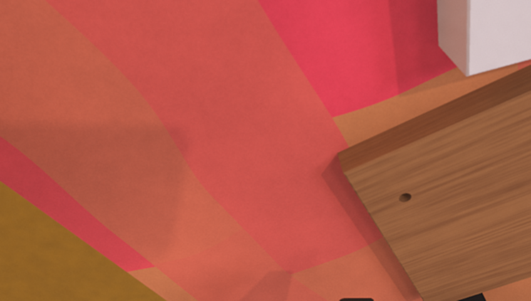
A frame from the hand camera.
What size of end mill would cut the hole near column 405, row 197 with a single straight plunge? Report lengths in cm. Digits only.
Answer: 0.4
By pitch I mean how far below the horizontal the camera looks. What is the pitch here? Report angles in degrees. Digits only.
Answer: 52
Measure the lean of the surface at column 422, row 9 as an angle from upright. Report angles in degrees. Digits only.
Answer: 90
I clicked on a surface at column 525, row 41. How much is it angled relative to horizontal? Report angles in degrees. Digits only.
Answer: 0
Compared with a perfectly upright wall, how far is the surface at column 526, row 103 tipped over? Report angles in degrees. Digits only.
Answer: 90
